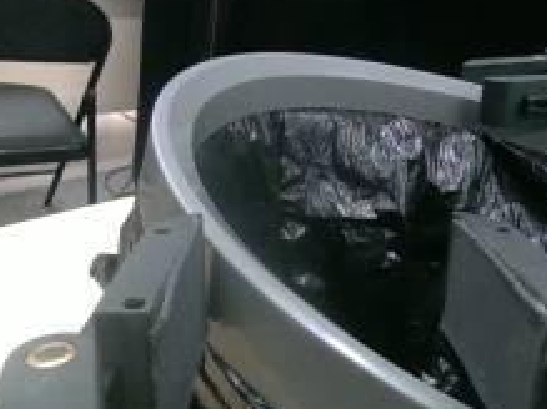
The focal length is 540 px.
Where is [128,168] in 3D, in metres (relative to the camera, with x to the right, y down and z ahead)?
(-0.571, -0.142, 2.149)

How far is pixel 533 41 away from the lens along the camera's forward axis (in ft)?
3.833

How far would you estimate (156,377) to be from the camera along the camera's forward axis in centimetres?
7.4

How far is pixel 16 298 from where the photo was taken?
484mm

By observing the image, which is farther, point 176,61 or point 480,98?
point 176,61

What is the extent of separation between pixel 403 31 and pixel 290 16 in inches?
15.09

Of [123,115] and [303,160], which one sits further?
[123,115]

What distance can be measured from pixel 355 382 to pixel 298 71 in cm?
19.0

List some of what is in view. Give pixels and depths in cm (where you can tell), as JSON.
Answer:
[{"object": "ring", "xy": [308, 78]}, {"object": "bag", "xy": [370, 173], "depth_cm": 26.6}]

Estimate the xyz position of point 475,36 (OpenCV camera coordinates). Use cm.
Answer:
(46.5, -38.7, 125.2)

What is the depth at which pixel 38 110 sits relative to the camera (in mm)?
1413

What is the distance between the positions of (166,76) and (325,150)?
1476mm

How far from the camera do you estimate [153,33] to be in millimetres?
1560

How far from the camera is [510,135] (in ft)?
0.907

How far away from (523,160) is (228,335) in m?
0.208

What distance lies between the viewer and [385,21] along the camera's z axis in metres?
1.407

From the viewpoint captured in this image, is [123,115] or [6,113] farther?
[123,115]

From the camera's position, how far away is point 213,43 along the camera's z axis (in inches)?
65.93
